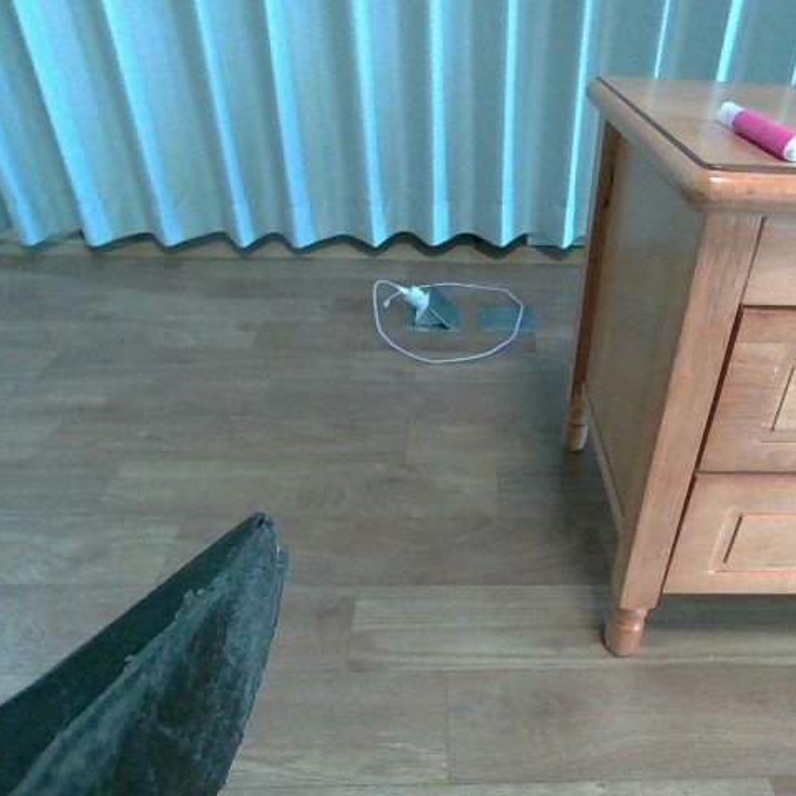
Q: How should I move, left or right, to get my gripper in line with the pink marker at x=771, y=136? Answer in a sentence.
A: To center on the pink marker at x=771, y=136, the arm must translate right.
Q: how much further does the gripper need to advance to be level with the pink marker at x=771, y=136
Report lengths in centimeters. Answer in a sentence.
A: Counting only the direction the gripper points, the pink marker at x=771, y=136 is ahead of the jaw tips by 37.9 cm.
